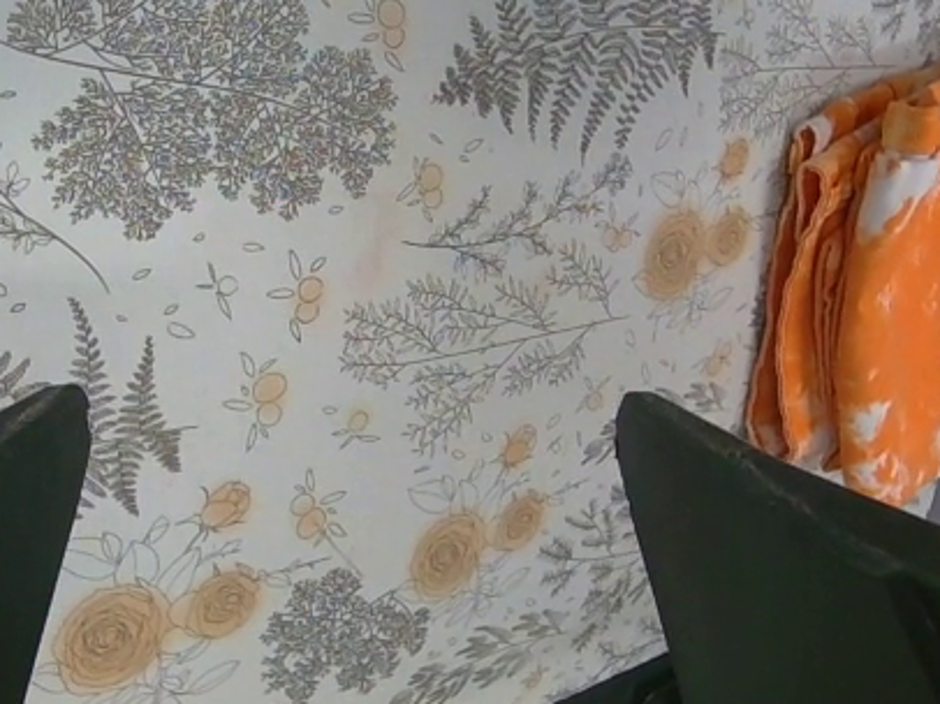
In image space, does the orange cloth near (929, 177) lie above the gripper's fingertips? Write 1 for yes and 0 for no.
1
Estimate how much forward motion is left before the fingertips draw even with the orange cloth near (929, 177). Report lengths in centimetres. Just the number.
22.8
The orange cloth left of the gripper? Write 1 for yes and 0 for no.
0
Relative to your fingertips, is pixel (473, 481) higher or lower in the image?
lower
